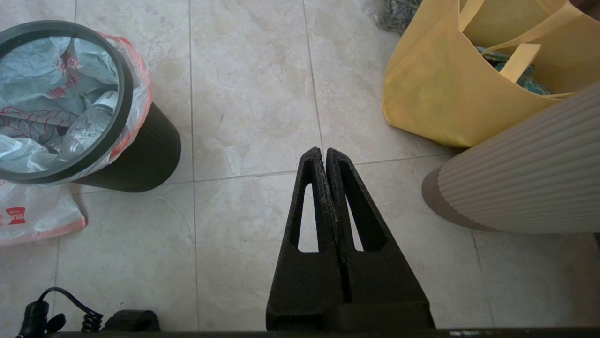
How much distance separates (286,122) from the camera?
2.364 ft

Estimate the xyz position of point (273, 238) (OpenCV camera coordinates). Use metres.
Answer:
(-0.056, 0.153, 0.661)

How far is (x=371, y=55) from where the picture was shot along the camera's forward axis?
75.4 cm

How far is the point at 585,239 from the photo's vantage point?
64.9 centimetres

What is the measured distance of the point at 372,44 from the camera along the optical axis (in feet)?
2.496

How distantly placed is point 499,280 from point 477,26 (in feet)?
1.657

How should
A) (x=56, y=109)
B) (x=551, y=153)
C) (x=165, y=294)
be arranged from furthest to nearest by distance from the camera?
(x=165, y=294) → (x=56, y=109) → (x=551, y=153)

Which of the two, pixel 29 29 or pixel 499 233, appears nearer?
pixel 29 29

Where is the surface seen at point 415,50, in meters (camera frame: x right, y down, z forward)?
(0.221, -0.222, 0.571)

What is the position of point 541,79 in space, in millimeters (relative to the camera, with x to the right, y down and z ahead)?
(435, -159, 534)

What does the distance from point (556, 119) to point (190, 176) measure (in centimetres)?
65.5

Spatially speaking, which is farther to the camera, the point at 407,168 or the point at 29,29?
the point at 407,168

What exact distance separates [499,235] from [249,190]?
561 mm

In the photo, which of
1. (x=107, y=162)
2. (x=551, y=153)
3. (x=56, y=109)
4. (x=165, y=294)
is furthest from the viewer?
(x=165, y=294)

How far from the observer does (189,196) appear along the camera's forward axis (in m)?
0.687

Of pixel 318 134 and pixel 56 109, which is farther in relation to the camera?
pixel 318 134

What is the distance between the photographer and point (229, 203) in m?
0.681

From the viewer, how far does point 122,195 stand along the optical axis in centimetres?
69.2

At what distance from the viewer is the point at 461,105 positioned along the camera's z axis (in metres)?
0.512

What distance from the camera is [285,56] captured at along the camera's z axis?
0.756 metres

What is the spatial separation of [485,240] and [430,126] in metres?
0.283

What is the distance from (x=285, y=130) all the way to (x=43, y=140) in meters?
0.447

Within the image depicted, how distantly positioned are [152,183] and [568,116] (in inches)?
27.67
